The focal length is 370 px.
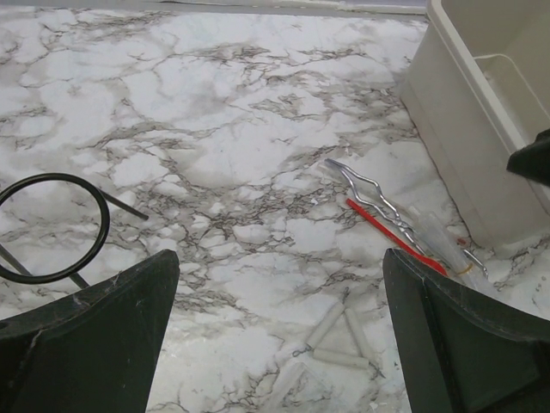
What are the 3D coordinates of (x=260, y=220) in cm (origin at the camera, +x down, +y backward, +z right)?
(1.6, -41.9, -1.5)

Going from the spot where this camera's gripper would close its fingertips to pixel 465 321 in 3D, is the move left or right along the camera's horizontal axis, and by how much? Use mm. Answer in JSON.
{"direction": "right", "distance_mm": 38}

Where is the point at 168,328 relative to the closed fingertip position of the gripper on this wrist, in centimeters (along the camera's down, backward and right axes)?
(9.7, -21.6, -10.5)

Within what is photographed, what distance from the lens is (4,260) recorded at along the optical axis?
14.74 inches

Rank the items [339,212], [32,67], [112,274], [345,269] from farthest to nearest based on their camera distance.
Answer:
1. [32,67]
2. [339,212]
3. [345,269]
4. [112,274]

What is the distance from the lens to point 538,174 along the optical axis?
224 mm

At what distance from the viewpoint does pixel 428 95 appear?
440 millimetres

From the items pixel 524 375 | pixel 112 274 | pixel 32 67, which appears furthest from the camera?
pixel 32 67

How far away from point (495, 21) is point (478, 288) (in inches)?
13.18

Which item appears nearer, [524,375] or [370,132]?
[524,375]

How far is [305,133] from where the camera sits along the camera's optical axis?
0.47 meters

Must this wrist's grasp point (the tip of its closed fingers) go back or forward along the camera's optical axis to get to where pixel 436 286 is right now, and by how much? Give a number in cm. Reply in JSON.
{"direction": "back", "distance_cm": 4.9}

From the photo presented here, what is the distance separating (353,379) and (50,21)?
0.57m

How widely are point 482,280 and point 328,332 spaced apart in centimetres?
19.6

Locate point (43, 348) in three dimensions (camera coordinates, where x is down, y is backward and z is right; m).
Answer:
(0.026, -0.071, -0.042)

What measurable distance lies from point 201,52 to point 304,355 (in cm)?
40.1

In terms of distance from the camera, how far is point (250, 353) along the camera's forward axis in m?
0.36

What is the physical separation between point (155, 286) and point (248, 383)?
26.8 cm

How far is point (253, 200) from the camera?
16.87 inches

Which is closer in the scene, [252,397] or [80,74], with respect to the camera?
[252,397]

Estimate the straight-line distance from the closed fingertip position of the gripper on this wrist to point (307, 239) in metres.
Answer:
0.27

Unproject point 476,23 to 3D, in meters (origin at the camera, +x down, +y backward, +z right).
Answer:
(-0.228, -0.447, 0.252)

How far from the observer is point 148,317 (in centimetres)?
11.9

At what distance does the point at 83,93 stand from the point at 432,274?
0.47 m

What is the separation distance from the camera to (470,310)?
83 millimetres

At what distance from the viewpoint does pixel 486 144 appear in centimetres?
36.2
